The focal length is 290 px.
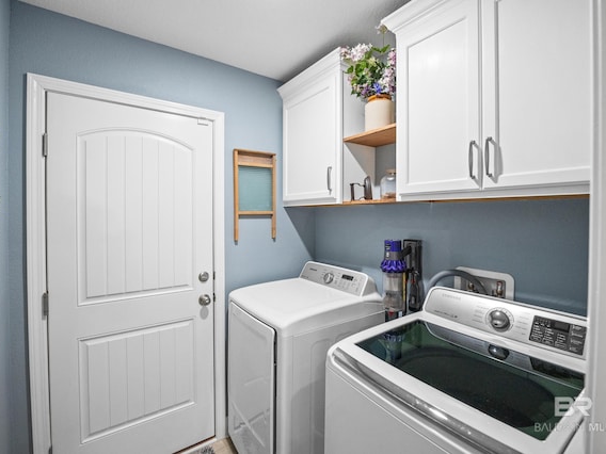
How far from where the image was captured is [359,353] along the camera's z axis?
1110mm

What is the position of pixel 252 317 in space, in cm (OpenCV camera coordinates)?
(-28, 49, 160)

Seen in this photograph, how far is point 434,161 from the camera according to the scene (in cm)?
126

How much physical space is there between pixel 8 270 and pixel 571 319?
2.42 m

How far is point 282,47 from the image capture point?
1810mm

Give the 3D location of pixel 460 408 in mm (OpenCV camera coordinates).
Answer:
(421, 488, 794)

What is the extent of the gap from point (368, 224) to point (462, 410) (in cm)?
135

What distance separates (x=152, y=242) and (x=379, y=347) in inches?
54.9

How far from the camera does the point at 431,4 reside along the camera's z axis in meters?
1.22

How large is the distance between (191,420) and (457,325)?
1.71 metres

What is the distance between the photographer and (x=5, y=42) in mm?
1354

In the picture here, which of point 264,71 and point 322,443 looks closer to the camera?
point 322,443

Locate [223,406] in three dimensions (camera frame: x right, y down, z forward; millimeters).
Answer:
(-538, 1212, 1978)

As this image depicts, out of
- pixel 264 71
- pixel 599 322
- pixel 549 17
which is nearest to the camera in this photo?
pixel 599 322

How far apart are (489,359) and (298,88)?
1.84 metres

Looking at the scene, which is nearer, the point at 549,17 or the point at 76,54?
the point at 549,17

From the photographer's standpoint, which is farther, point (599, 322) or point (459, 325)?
point (459, 325)

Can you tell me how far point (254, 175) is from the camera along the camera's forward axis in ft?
7.06

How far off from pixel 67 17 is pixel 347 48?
4.89ft

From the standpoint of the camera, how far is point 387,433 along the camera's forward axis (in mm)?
893

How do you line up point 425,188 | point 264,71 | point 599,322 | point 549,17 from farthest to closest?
1. point 264,71
2. point 425,188
3. point 549,17
4. point 599,322

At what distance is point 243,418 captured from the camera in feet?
5.60

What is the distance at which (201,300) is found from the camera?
1.90 m
